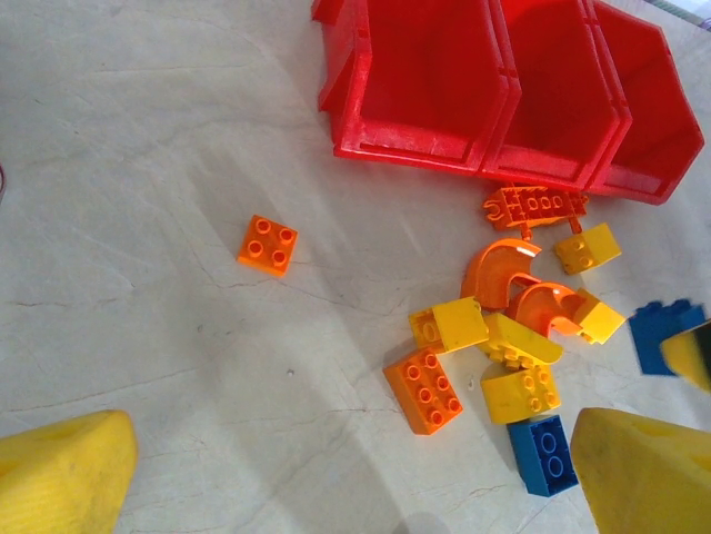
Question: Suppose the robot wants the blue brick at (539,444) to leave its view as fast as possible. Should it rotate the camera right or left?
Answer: left

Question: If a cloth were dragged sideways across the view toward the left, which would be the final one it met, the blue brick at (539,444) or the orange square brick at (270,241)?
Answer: the orange square brick

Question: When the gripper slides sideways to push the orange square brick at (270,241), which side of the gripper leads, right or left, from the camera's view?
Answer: left

